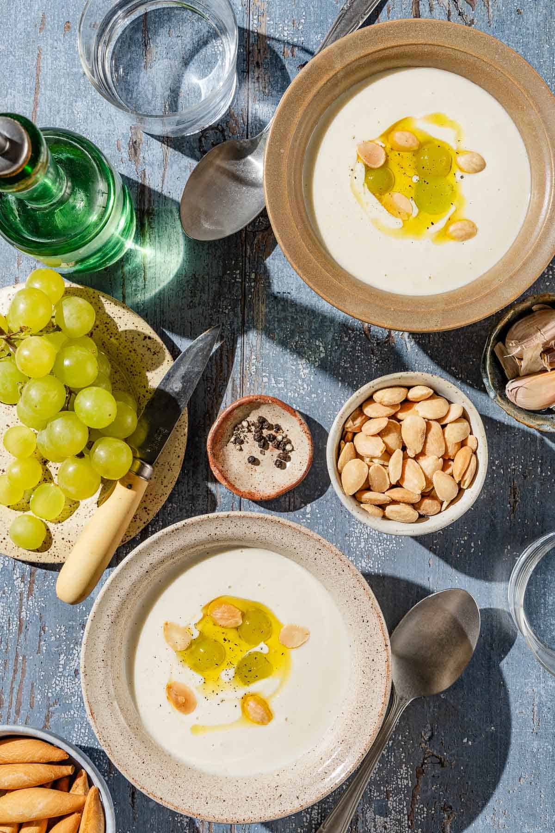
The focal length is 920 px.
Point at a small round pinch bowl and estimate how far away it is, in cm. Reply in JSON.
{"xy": [463, 494], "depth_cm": 59.8}
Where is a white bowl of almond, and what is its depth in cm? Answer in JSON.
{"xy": [407, 453], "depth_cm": 61.0}
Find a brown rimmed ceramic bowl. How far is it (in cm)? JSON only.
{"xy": [265, 464], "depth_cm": 62.8}
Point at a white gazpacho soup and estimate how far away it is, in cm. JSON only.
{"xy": [416, 181], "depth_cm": 57.9}
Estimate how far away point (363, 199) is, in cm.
57.7
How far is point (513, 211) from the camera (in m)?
0.57
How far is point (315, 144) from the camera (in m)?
0.57
